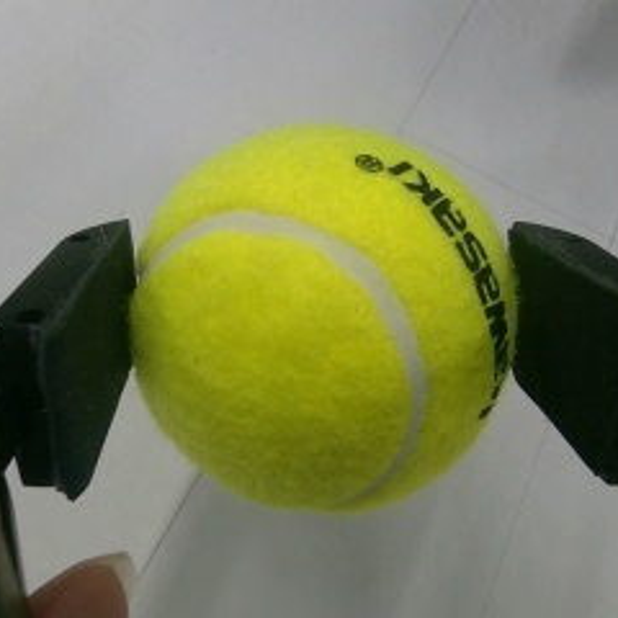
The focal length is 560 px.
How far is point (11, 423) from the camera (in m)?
0.08
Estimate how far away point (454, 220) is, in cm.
9.0
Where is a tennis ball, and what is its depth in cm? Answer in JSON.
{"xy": [323, 302], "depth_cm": 8.3}
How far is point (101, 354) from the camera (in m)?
0.09
